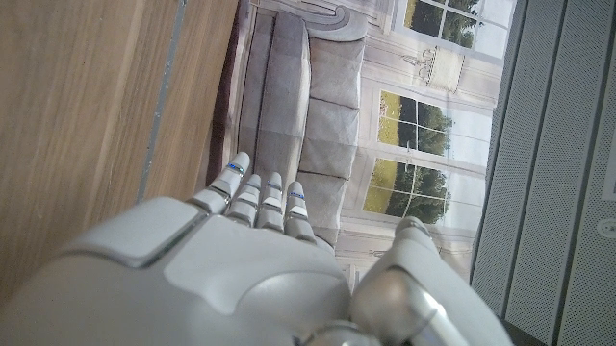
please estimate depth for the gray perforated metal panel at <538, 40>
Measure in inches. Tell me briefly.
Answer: I'd say 48.6 inches.
